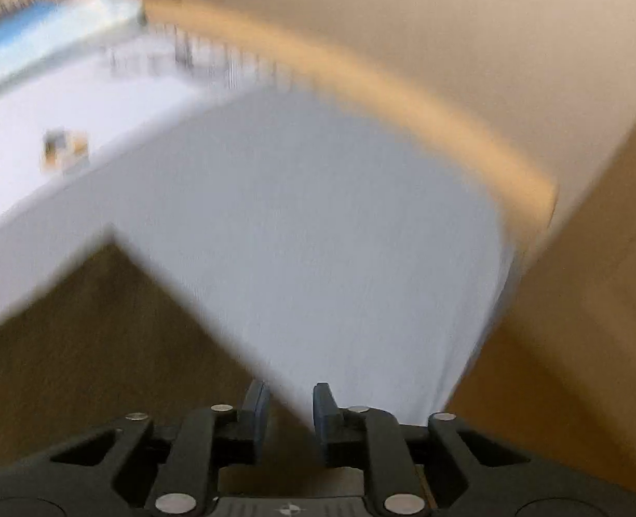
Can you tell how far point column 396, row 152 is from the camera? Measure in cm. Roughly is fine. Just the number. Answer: 42
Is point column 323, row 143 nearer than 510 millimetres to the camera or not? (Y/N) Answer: Y.
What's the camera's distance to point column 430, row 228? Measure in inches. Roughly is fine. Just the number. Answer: 14
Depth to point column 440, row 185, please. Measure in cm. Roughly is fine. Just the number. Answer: 39
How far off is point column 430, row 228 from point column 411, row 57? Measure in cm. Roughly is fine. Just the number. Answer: 60
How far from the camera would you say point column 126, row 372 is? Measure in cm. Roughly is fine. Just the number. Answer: 21
